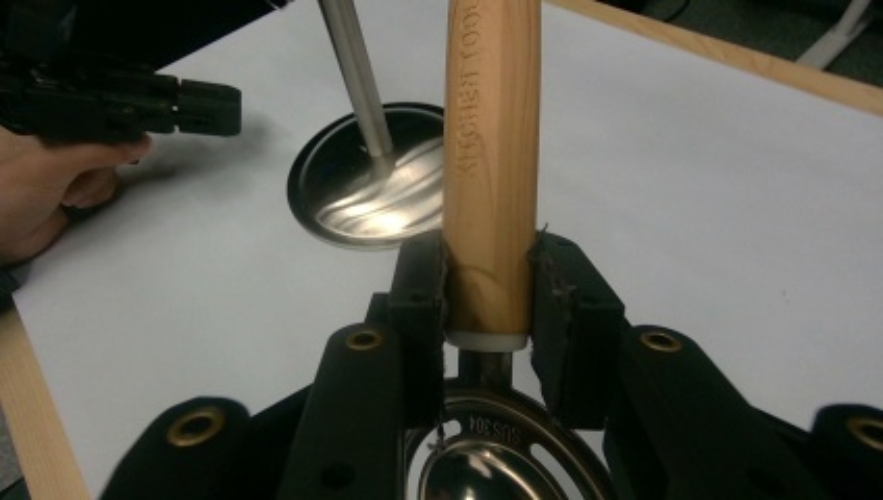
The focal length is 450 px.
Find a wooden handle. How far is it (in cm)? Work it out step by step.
Position in the image: (492, 96)
Edges: (446, 176), (536, 176)
Apparent span = 536 − 446 = 90 px
Physical span ≈ 2.0 cm
Distance from the camera = focal length × physical span ÷ apparent span = 450 × 2.0 ÷ 90 = 10.0 cm
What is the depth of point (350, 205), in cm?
31.2
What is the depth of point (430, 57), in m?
0.412
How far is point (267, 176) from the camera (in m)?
0.346
